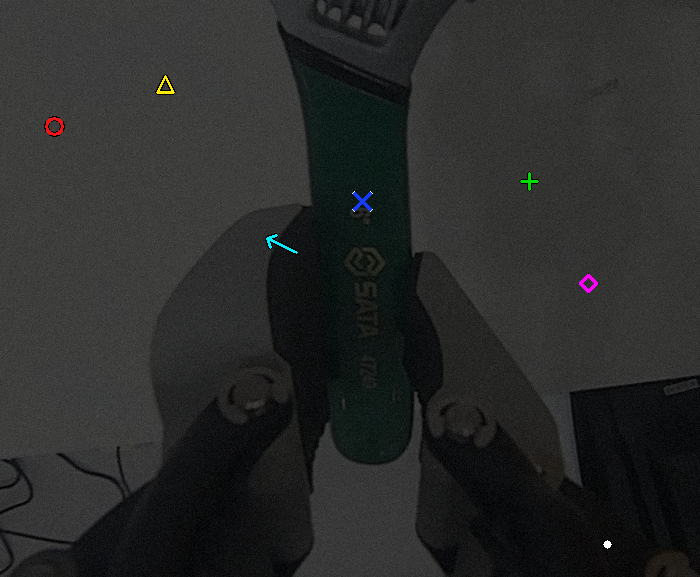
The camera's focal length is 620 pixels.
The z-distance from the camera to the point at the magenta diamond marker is 27.9 cm.
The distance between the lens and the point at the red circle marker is 26.4 cm.
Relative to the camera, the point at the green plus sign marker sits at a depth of 25.9 cm.
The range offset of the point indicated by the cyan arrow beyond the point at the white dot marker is 3.6 cm.
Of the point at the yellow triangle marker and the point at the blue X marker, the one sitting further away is the point at the yellow triangle marker.
